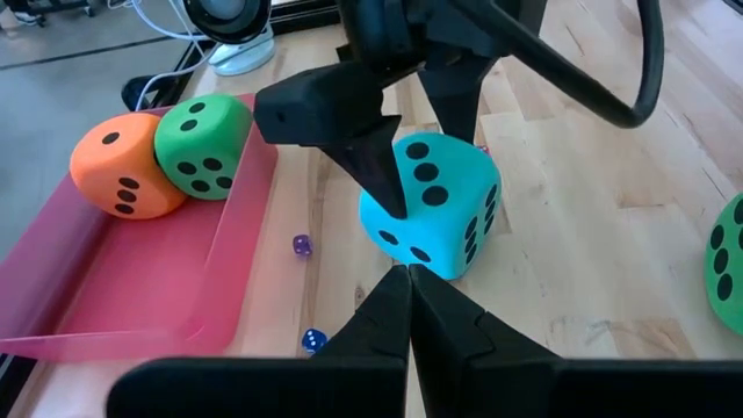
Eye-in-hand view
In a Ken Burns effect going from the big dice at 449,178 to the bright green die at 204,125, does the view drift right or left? left
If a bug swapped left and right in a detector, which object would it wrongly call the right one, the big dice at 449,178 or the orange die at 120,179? the orange die
